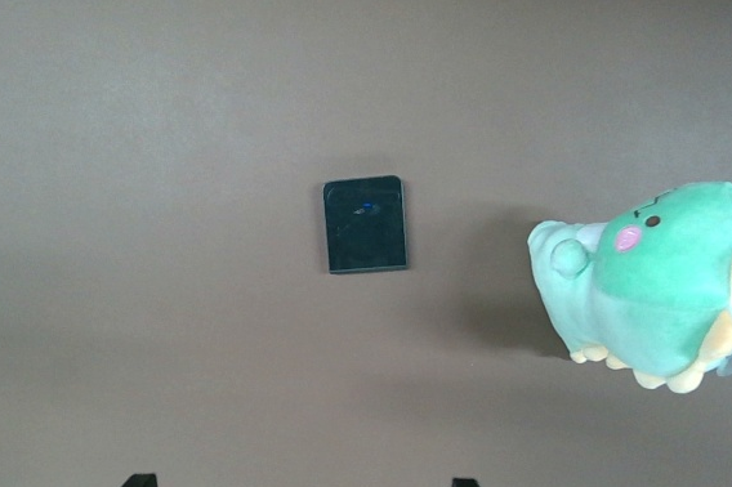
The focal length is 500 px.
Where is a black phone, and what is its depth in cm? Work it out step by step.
Position in the image: (362, 206)
Edges: (362, 178), (368, 271)
Size in the image = sqrt((368 - 362)^2 + (271 - 178)^2) = 93 px
Physical size: about 8.4 cm
Distance = focal length * physical size / size in the image = 500 * 8.4 / 93 = 45.2 cm
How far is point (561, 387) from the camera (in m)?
0.487
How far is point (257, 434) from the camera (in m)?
0.512
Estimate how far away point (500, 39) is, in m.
0.428
